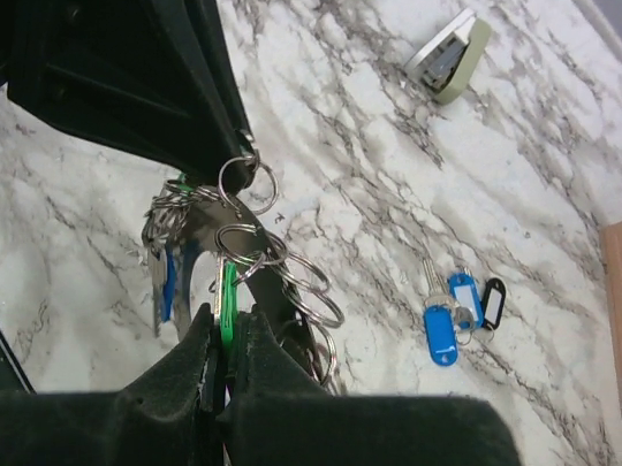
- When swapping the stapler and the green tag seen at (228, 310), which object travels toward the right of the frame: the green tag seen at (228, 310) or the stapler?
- the green tag
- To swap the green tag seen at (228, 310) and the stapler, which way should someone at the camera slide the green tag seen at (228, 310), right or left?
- right
